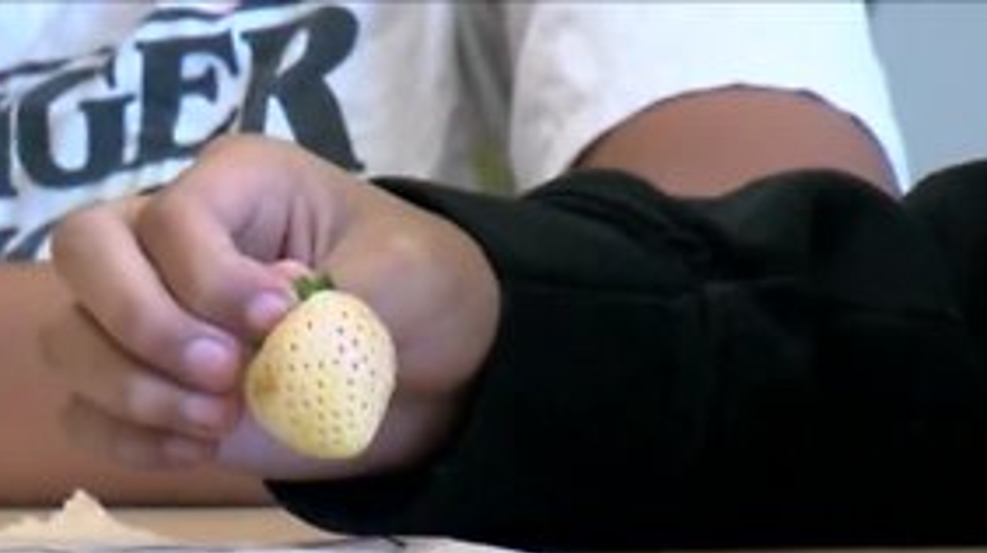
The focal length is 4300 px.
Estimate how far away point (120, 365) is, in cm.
86.8
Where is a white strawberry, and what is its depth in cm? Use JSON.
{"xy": [323, 372], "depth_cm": 83.1}
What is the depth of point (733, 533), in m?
0.968
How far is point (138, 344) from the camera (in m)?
0.849
